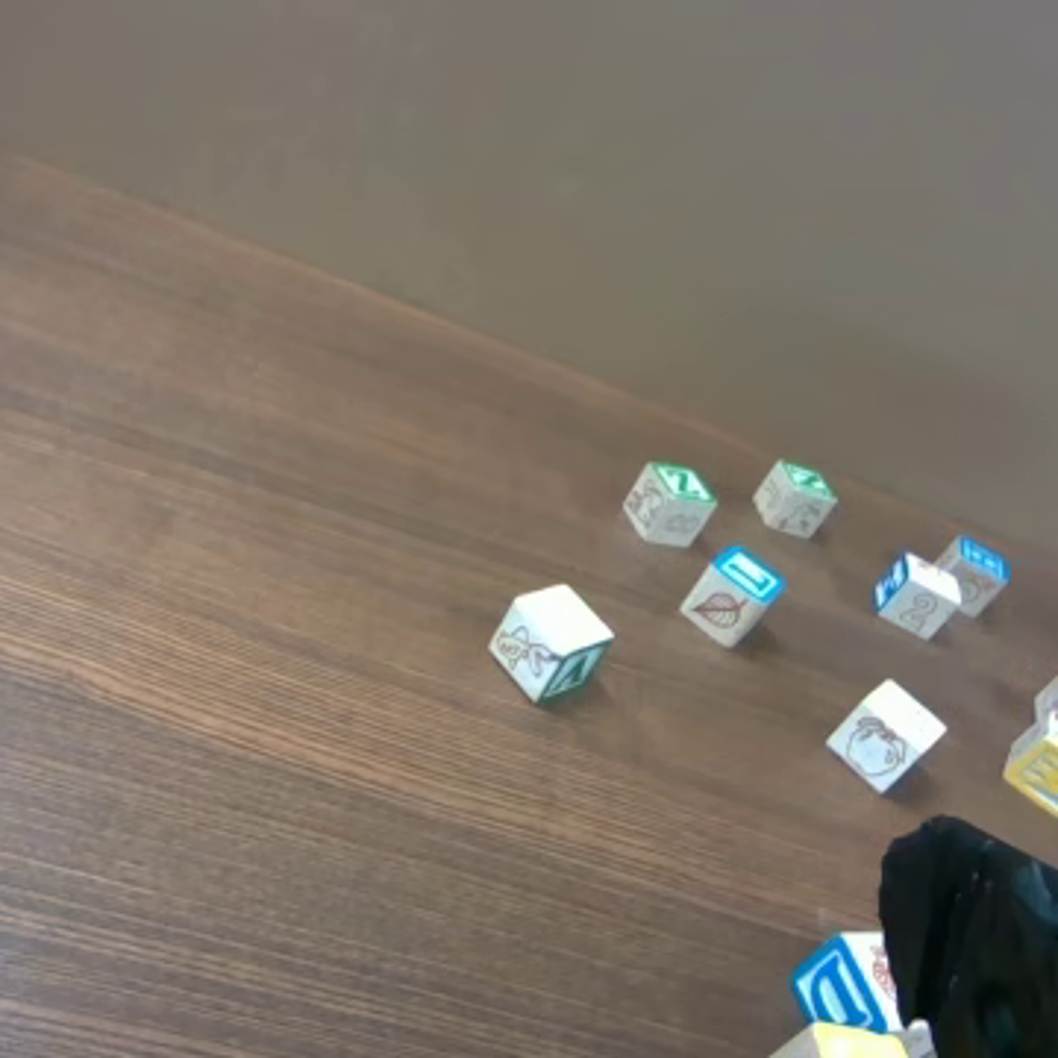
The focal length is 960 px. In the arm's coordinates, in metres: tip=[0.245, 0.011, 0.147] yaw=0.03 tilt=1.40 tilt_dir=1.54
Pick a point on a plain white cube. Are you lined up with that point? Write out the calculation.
Plain white cube: pixel (553, 636)
Where the gripper would land if it went straight down: below the image
Error right in the image ≈ 0.091 m
Error up in the image ≈ 0.204 m
Image right, in the arm's axes = (cos(yaw), sin(yaw)) = (cos(0.03), sin(0.03)) = (1.000, 0.030)
Image up, in the arm's axes = (-sin(yaw), cos(yaw)) = (-0.030, 1.000)
Move = error right × image right + error up × image up = 0.091 × (1.000, 0.030) + 0.204 × (-0.030, 1.000) = (0.085, 0.207) m
New position = tip + move = (0.245, 0.011) + (0.085, 0.207) = (0.330, 0.218) m
Length of the move = √(0.085² + 0.207²) = 0.224 m
Lined up (within 0.02 m)? 0.224 ≥ 0.02, so no
